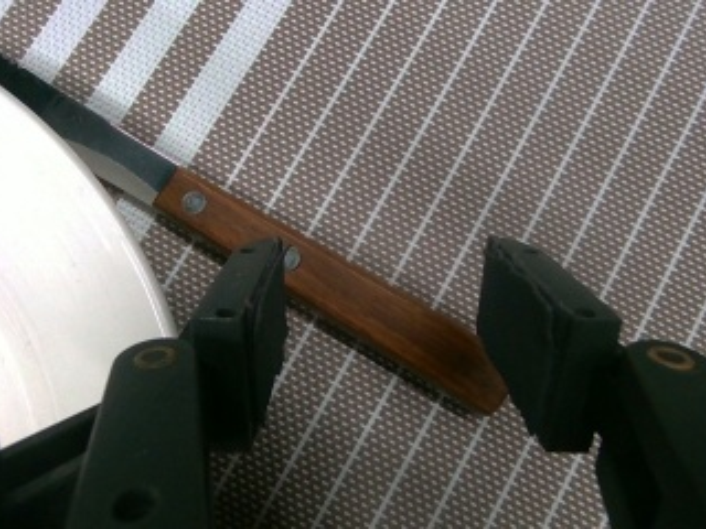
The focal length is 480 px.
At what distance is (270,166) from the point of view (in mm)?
129

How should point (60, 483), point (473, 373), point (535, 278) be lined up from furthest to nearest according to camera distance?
point (473, 373)
point (535, 278)
point (60, 483)

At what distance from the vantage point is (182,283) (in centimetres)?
12.5

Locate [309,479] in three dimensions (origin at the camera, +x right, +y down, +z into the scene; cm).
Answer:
(-1.1, 5.5, 12.2)

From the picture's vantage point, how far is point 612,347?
0.230 ft

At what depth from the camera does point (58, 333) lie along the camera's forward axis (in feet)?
0.306

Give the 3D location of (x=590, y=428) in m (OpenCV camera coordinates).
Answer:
(0.037, 0.026, 0.075)

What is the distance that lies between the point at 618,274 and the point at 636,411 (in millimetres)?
80

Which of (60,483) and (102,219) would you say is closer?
(60,483)

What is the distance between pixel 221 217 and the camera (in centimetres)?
12.1

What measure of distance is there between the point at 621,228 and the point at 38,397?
0.149 m

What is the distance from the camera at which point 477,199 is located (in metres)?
0.131

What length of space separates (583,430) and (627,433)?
0.44 inches

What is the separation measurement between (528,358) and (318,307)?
2.09 inches

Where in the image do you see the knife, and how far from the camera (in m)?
(321, 274), 0.118 m

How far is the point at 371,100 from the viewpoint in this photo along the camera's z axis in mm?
132

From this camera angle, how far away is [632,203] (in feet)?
0.436

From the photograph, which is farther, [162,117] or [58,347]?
[162,117]
